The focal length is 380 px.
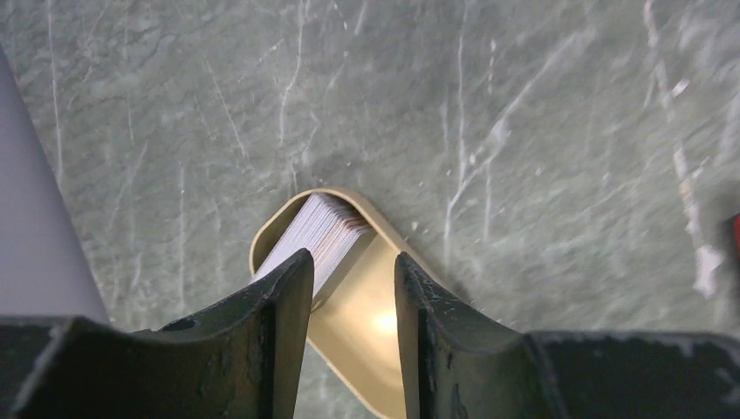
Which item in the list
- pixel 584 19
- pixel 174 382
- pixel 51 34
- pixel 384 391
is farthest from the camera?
pixel 51 34

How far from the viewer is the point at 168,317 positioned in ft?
1.16

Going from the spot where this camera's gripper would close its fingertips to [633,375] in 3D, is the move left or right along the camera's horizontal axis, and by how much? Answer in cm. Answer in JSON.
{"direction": "right", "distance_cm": 2.9}

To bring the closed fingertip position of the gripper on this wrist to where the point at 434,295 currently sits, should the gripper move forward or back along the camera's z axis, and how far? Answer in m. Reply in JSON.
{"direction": "back", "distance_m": 0.052}

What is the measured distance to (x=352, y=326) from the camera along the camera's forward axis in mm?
321

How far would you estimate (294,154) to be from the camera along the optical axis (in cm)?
30.7

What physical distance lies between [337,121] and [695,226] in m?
0.27

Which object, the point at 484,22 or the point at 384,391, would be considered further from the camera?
the point at 384,391

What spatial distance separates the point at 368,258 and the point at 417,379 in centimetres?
23.0

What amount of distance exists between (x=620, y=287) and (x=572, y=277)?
1.41 inches

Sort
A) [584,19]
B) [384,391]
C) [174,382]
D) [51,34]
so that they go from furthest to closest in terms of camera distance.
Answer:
[51,34] → [384,391] → [584,19] → [174,382]

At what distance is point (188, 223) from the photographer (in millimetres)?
333

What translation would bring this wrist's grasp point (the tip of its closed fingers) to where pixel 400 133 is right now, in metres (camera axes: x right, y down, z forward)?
(0.030, -0.078, 0.141)

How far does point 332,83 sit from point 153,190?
188 millimetres

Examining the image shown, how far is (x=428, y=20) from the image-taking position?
0.28 m

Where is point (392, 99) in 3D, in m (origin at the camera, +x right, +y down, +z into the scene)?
(0.018, -0.086, 0.288)

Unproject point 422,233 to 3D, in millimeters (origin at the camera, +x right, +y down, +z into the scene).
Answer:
(43, 17, 300)

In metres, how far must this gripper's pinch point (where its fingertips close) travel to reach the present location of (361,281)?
0.17

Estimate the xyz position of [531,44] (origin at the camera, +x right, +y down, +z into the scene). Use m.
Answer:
(0.115, -0.119, 0.266)

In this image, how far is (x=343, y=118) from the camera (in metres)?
0.30

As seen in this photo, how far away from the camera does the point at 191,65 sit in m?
0.31

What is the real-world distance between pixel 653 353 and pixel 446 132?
26.4cm

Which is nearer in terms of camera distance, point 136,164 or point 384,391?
point 384,391

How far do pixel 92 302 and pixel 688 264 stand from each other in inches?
20.14

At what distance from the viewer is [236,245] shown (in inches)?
12.96

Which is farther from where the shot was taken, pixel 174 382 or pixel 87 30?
pixel 87 30

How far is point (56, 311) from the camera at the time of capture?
338mm
